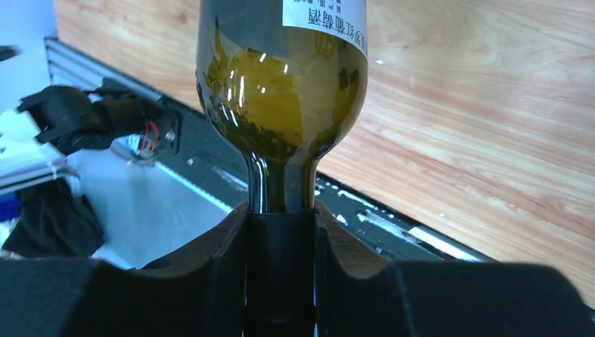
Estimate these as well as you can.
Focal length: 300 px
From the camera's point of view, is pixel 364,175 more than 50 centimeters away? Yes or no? No.
